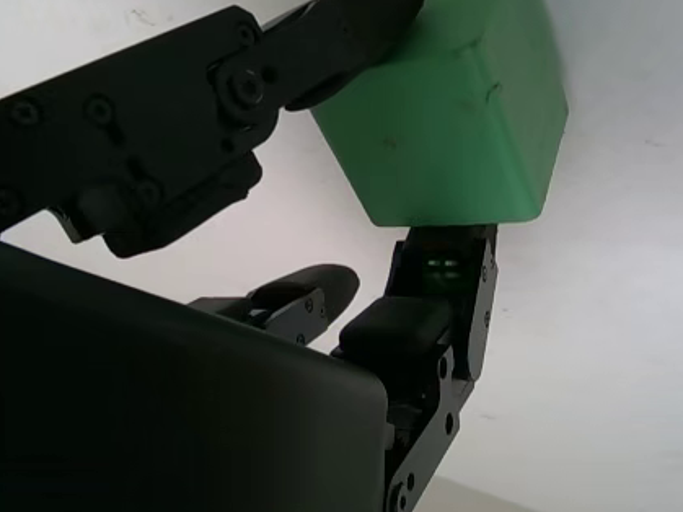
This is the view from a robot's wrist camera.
How far away does point (x=377, y=255) sit from the point where this was shot?
A. 14.4cm B. 30.6cm
B

How far away does point (x=602, y=250) sit from the point where this was shot?
A. 24.6cm B. 47.5cm
A

How far away does point (x=556, y=97) sit from the point where this was shot?
A. 17.4cm B. 64.4cm C. 33.4cm
A

How far away does point (x=589, y=333) sit from the point where this was shot?
A. 64.6cm B. 30.2cm
B

How far away does point (x=515, y=5) sit from the point where this was shot?
A. 1.7cm B. 13.8cm C. 6.9cm D. 3.4cm
B

How far away does point (x=170, y=274) sit from the point where this was shot?
A. 41.9cm B. 27.7cm
A

Tell me if point (x=509, y=307) is nearer to the camera than 48cm.
A. No B. Yes
B

Judging from the image, how far is point (x=602, y=250) from point (x=515, y=5)?
A. 13.5cm B. 26.7cm C. 18.9cm
A

